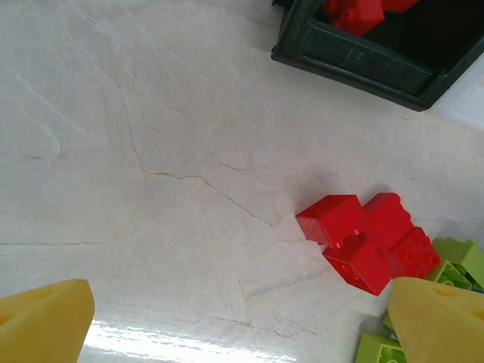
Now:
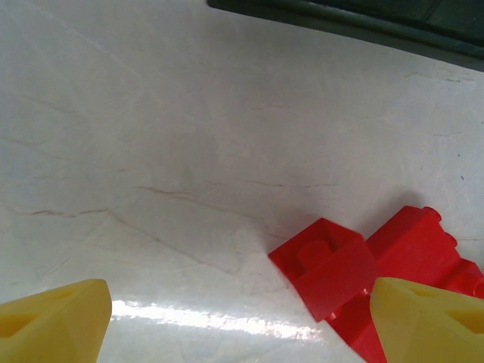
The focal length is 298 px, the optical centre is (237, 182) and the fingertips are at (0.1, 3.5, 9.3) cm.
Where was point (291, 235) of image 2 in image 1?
[309, 204]
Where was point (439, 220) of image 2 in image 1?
[399, 200]
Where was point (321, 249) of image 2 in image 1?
[330, 206]
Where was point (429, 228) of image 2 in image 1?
[393, 203]
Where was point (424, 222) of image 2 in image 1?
[391, 199]
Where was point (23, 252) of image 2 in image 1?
[148, 198]
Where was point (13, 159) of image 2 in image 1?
[150, 139]
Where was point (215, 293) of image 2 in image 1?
[262, 238]
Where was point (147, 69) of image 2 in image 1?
[232, 94]
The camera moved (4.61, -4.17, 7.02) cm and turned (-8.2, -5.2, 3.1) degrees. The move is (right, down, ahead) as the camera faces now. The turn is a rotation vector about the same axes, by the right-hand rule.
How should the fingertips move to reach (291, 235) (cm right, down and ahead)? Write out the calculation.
Same point in image 1: (309, 204)
Lens distortion: small
Corrected for the turn = (309, 204) rotated by (8.2, 5.2, -3.1) degrees = (338, 156)
Disparity in y = 156 - 235 = -79 px
Pixels from centre = 156 - 182 = -26 px
Depth = (focal length * move down - pixels from centre * move ahead) / disparity = (298 * (-4.17) - (-26) * 7.02) / (-79) = (-1242.66 - (-182.52)) / (-79) = -1060.14 / (-79) = 13.4 cm
Right of the camera = (x - centre x) * depth / focal length = (291 - 237) * 13.4 / 298 = 2.4 cm
Down from the camera = (y - centre y) * depth / focal length = (235 - 182) * 13.4 / 298 = 2.4 cm
Offset = (right, down, depth) - fingertips = (2.4, 2.4, 13.4) - (0.1, 3.5, 9.3) = (2.3, -1.1, 4.1) cm
If I closed now, would that point be between the fingertips? no
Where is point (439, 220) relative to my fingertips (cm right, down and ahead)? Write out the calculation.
Same point in image 1: (399, 200)
Lens distortion: small
Corrected for the turn = (399, 200) rotated by (8.2, 5.2, -3.1) degrees = (436, 147)
Disparity in y = 147 - 220 = -73 px
Pixels from centre = 147 - 182 = -35 px
Depth = (focal length * move down - pixels from centre * move ahead) / disparity = (298 * (-4.17) - (-35) * 7.02) / (-73) = (-1242.66 - (-245.7)) / (-73) = -996.96 / (-73) = 13.7 cm
Right of the camera = (x - centre x) * depth / focal length = (439 - 237) * 13.7 / 298 = 9.3 cm
Down from the camera = (y - centre y) * depth / focal length = (220 - 182) * 13.7 / 298 = 1.7 cm
Offset = (right, down, depth) - fingertips = (9.3, 1.7, 13.7) - (0.1, 3.5, 9.3) = (9.2, -1.8, 4.4) cm
If I closed now, would that point be between the fingertips? no
